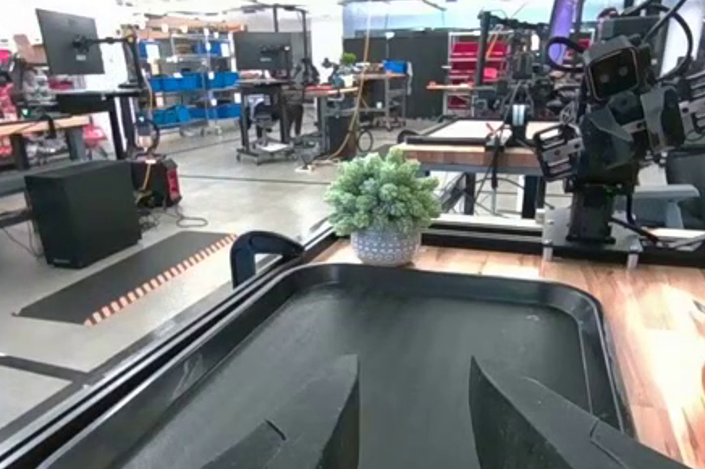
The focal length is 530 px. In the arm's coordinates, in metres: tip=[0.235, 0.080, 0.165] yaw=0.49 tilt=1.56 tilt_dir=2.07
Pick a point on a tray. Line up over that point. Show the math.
Tray: at (387, 366)
Where the gripper would land: below the picture
Gap right in the picture ≈ -0.006 m
Gap up in the picture ≈ 0.322 m
Picture right, in the arm's axes = (cos(yaw), sin(yaw)) = (cos(0.49), sin(0.49)) = (0.882, 0.471)
Picture up, in the arm's axes = (-sin(yaw), cos(yaw)) = (-0.471, 0.882)
Move = gap right × picture right + gap up × picture up = -0.006 × (0.882, 0.471) + 0.322 × (-0.471, 0.882) = (-0.157, 0.281) m
Goal = tip + move = (0.235, 0.080) + (-0.157, 0.281) = (0.078, 0.361) m
Distance to move = √((-0.157)² + 0.281²) = 0.322 m
Lined up before moving (within 0.02 m)? 0.322 ≥ 0.02, so no
